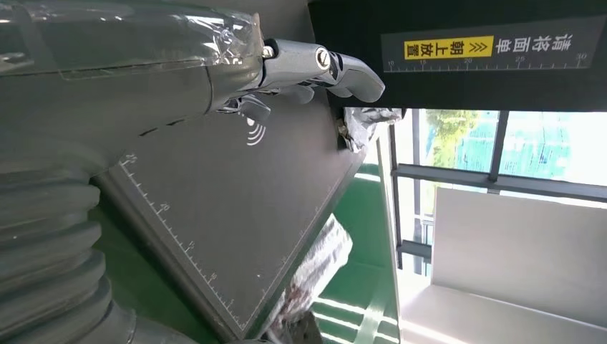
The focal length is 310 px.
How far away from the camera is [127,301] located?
0.268 metres
